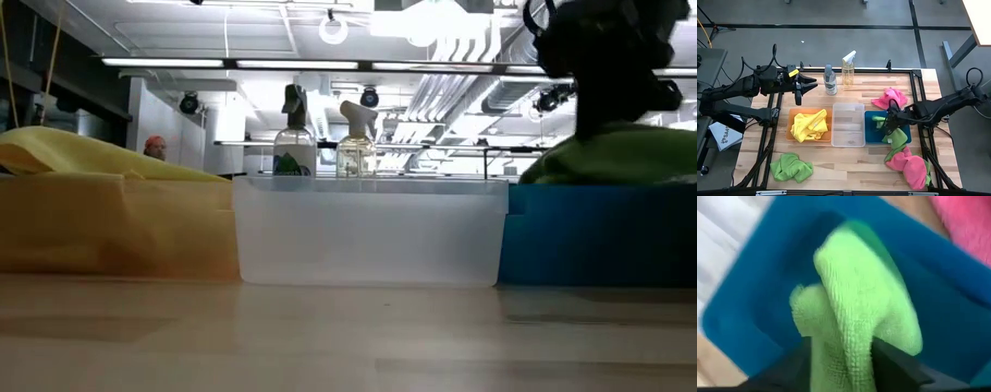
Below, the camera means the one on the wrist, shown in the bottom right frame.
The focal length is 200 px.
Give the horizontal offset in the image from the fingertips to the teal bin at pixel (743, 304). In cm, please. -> 10.1 centimeters left
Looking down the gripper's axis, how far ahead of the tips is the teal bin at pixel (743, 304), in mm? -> 126 millimeters
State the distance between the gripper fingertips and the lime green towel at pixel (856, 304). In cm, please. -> 2.5 centimeters
